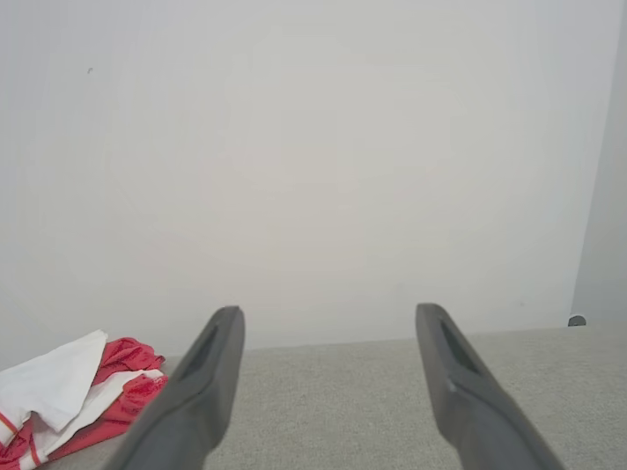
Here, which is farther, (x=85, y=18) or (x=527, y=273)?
(x=527, y=273)

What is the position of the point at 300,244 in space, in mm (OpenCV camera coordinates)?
(-20, 14, 673)

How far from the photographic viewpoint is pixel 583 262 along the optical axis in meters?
0.752

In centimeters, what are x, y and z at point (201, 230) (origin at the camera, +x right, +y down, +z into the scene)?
(-16.6, -0.7, 65.0)

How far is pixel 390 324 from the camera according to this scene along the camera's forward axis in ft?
2.405

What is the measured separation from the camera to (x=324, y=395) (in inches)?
15.35

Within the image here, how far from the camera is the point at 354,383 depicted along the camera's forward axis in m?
0.400

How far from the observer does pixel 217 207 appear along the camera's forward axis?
0.642m

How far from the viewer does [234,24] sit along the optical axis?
0.564 m

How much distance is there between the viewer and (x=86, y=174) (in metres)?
0.606

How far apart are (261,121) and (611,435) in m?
0.521

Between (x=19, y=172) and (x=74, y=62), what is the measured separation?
16.7 cm

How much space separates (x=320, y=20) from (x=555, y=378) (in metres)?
0.501

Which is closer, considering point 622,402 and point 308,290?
point 622,402

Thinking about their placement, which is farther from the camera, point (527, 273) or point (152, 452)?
point (527, 273)

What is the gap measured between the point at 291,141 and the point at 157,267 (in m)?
0.272

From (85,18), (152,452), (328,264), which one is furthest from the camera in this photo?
(328,264)

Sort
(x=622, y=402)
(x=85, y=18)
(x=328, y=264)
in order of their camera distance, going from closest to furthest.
1. (x=622, y=402)
2. (x=85, y=18)
3. (x=328, y=264)

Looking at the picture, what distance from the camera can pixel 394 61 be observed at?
0.601 meters

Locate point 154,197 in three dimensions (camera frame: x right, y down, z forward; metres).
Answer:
(-0.225, -0.053, 0.628)

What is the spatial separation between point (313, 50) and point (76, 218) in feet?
1.321

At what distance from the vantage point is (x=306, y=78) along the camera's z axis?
0.596 metres

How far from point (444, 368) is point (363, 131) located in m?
0.581
